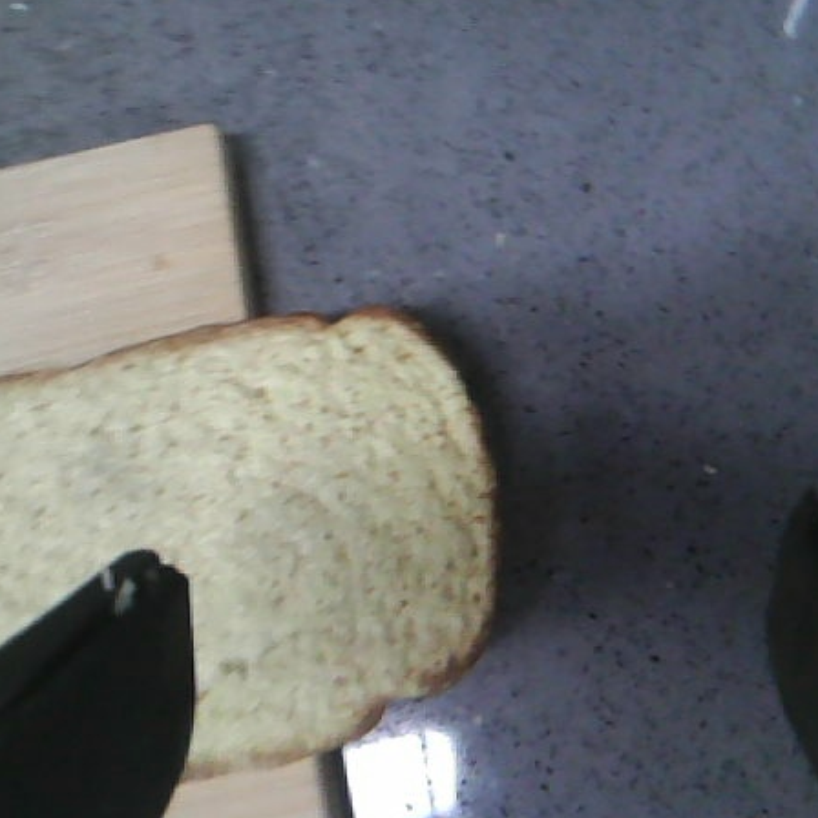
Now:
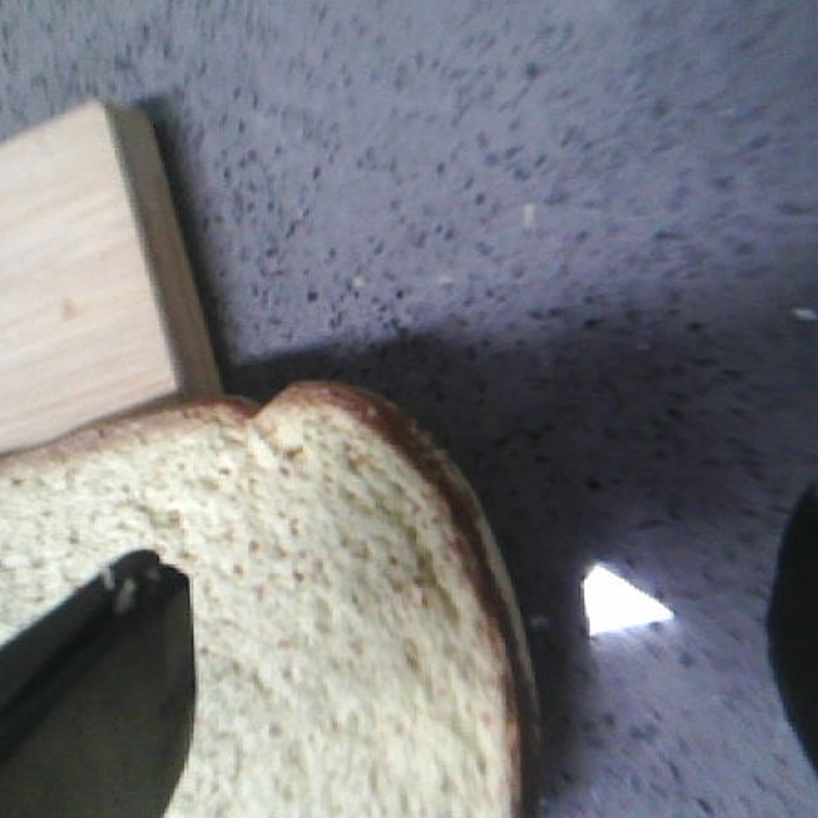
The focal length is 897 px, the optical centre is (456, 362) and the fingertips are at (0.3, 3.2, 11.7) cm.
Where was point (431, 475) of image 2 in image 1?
[455, 365]
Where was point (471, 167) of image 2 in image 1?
[463, 206]
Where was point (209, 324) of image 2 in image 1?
[255, 292]
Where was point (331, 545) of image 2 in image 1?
[381, 409]
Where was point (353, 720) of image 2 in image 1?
[387, 526]
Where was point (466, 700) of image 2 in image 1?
[468, 508]
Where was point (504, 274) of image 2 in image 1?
[480, 274]
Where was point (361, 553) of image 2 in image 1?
[402, 415]
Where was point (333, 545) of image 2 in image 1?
[382, 409]
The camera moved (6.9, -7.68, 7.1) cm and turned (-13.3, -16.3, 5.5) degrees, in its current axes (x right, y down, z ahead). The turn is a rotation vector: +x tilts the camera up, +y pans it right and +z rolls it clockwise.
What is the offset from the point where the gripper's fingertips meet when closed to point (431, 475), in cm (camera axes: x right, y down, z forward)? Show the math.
In image 1: (455, 365)
Lens distortion: small
Corrected for the turn = (455, 365) rotated by (13.3, 16.3, -5.5) degrees = (711, 135)
Parallax in y = 135 - 475 = -340 px
Pixels from centre = 135 - 362 = -227 px
Depth = (focal length * move down - pixels from centre * move ahead) / parallax = (897 * (-7.68) - (-227) * 7.1) / (-340) = (-6888.96 - (-1611.7)) / (-340) = -5277.26 / (-340) = 15.5 cm
Right of the camera = (x - centre x) * depth / focal length = (431 - 456) * 15.5 / 897 = -0.4 cm
Down from the camera = (y - centre y) * depth / focal length = (475 - 362) * 15.5 / 897 = 2.0 cm
Offset = (right, down, depth) - fingertips = (-0.4, 2.0, 15.5) - (0.3, 3.2, 11.7) = (-0.7, -1.2, 3.8) cm
Between the fingers? no
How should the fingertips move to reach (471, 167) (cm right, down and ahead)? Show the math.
In image 1: (463, 206)
Lens distortion: small
Corrected for the turn = (463, 206) rotated by (13.3, 16.3, -5.5) degrees = (709, -48)
Parallax in x = 709 - 471 = 238 px
Pixels from centre = 709 - 456 = 253 px
Depth = (focal length * move right - pixels from centre * move ahead) / parallax = (897 * 6.9 - 253 * 7.1) / 238 = (6189.3 - 1796.3) / 238 = 4393 / 238 = 18.5 cm
Right of the camera = (x - centre x) * depth / focal length = (471 - 456) * 18.5 / 897 = 0.3 cm
Down from the camera = (y - centre y) * depth / focal length = (167 - 362) * 18.5 / 897 = -4.0 cm
Offset = (right, down, depth) - fingertips = (0.3, -4.0, 18.5) - (0.3, 3.2, 11.7) = (0.0, -7.2, 6.8) cm
Between the fingers? no
